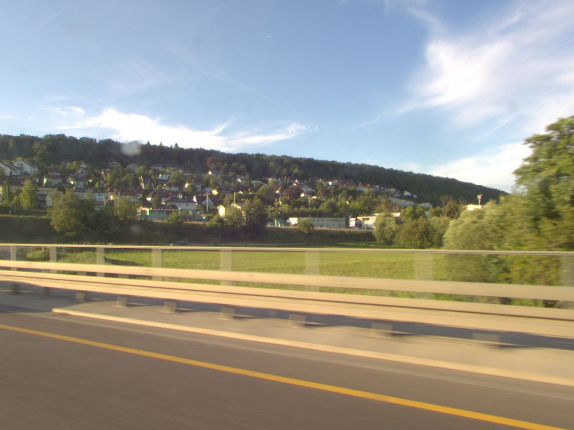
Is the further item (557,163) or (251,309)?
(557,163)

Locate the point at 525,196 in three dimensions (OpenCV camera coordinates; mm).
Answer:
(21164, -1533, 41913)

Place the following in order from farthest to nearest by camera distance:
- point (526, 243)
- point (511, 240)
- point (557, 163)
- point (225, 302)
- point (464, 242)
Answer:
point (464, 242), point (557, 163), point (511, 240), point (526, 243), point (225, 302)

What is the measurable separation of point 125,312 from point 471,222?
42673 mm

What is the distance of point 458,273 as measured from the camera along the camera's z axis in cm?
4785

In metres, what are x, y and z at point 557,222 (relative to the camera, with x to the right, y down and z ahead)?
(20.39, 0.58, 35.76)

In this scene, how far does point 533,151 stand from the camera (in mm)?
44039

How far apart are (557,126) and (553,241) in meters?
12.5

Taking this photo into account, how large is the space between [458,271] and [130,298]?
141 ft

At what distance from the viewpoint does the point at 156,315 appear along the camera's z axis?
25.8ft

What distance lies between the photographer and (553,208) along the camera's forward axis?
118 ft

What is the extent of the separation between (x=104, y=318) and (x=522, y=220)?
3413 centimetres

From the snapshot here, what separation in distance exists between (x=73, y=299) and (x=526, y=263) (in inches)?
1547

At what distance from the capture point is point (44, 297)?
9694 mm

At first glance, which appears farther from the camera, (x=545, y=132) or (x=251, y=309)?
(x=545, y=132)

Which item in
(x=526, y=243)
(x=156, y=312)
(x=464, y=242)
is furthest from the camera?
(x=464, y=242)

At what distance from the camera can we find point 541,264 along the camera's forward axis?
37.2m

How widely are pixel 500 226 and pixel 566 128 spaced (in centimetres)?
916

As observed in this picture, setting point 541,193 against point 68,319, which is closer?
point 68,319

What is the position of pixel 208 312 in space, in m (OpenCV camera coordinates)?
(-1.51, 1.80, 8.10)

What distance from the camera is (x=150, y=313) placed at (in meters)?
8.00

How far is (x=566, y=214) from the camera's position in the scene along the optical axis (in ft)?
112

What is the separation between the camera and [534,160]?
138ft
